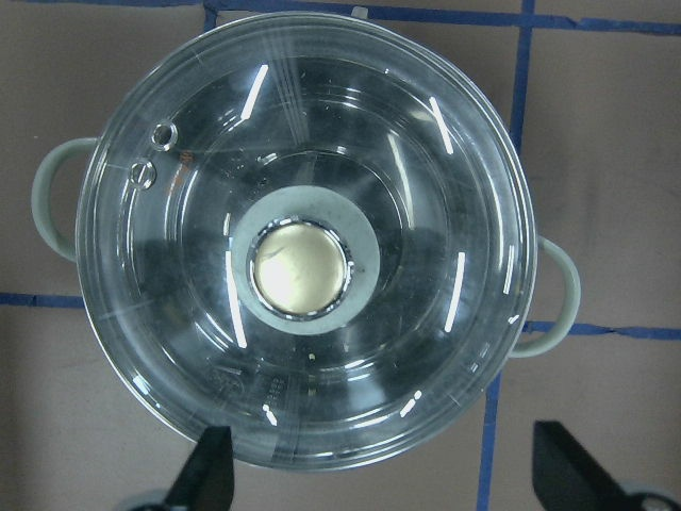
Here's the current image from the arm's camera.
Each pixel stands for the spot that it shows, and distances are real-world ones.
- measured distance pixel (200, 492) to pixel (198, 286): 212 mm
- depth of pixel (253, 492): 411 mm
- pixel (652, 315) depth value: 394 mm
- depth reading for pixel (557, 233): 387 mm
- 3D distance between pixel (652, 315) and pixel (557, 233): 103 mm
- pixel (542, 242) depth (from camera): 271 mm
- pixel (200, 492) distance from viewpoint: 116 mm
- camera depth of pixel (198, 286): 316 mm
